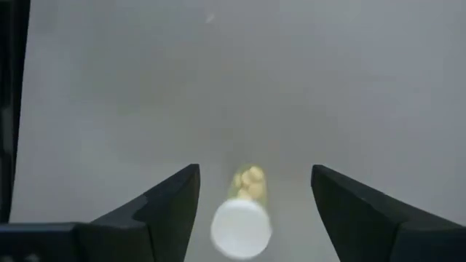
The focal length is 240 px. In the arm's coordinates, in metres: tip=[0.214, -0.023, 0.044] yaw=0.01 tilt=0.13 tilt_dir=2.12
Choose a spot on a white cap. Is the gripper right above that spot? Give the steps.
White cap: at (240, 226)
Spot straight below the gripper: (255, 147)
Error right in the image ≈ -0.007 m
Error up in the image ≈ -0.019 m
Image right, in the arm's axes = (cos(yaw), sin(yaw)) = (cos(0.01), sin(0.01)) = (1.000, 0.010)
Image up, in the arm's axes = (-sin(yaw), cos(yaw)) = (-0.010, 1.000)
Move = error right × image right + error up × image up = -0.007 × (1.000, 0.010) + (-0.019) × (-0.010, 1.000) = (-0.007, -0.019) m
Goal = tip + move = (0.214, -0.023) + (-0.007, -0.019) = (0.207, -0.042) m
Distance to move = √((-0.007)² + (-0.019)²) = 0.02025 m
Lined up (within 0.02 m)? 0.02025 ≥ 0.02, so no
